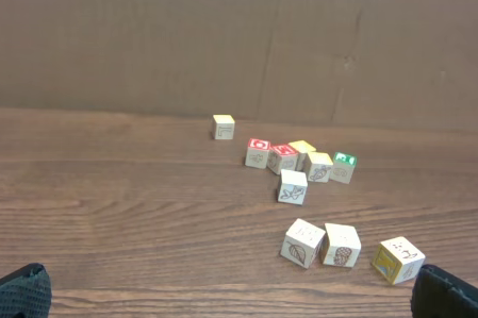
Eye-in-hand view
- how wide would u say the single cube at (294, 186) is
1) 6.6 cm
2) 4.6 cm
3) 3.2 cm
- 3) 3.2 cm
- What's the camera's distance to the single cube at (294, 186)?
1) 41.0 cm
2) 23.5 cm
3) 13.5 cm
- 1) 41.0 cm
